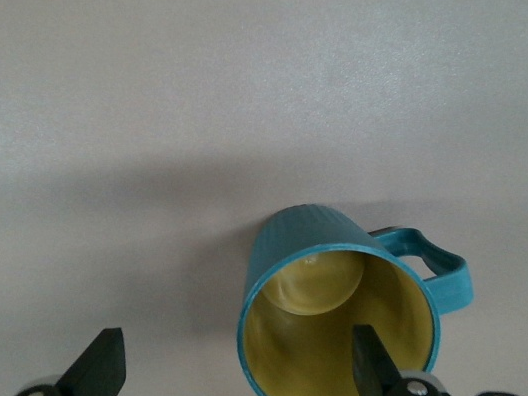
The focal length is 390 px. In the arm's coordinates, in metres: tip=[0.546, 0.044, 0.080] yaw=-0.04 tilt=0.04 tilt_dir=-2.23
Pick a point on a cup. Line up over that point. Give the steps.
Cup: at (323, 276)
Going straight down, the gripper lands at: (238, 333)
Offset right in the picture ≈ 0.047 m
Offset up in the picture ≈ -0.006 m (measured parallel to the ground, though from here the point appears above the landing spot)
Picture right, in the arm's axes = (cos(yaw), sin(yaw)) = (cos(-0.04), sin(-0.04)) = (0.999, -0.040)
Picture up, in the arm's axes = (-sin(yaw), cos(yaw)) = (0.040, 0.999)
Move = offset right · picture right + offset up · picture up = 0.047 · (0.999, -0.040) + (-0.006) · (0.040, 0.999) = (0.047, -0.008) m
Target = tip + move = (0.546, 0.044) + (0.047, -0.008) = (0.593, 0.036) m
Distance to move = √(0.047² + (-0.008)²) = 0.048 m
Lined up before the move (within 0.02 m)? 0.048 ≥ 0.02, so no
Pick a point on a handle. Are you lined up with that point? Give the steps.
Handle: at (449, 286)
Going straight down, the gripper lands at: (238, 333)
Offset right in the picture ≈ 0.091 m
Offset up in the picture ≈ 0.018 m
Picture right, in the arm's axes = (cos(yaw), sin(yaw)) = (cos(-0.04), sin(-0.04)) = (0.999, -0.040)
Picture up, in the arm's axes = (-sin(yaw), cos(yaw)) = (0.040, 0.999)
Move = offset right · picture right + offset up · picture up = 0.091 · (0.999, -0.040) + 0.018 · (0.040, 0.999) = (0.092, 0.014) m
Target = tip + move = (0.546, 0.044) + (0.092, 0.014) = (0.638, 0.058) m
Distance to move = √(0.092² + 0.014²) = 0.093 m
Lined up (within 0.02 m)? 0.093 ≥ 0.02, so no
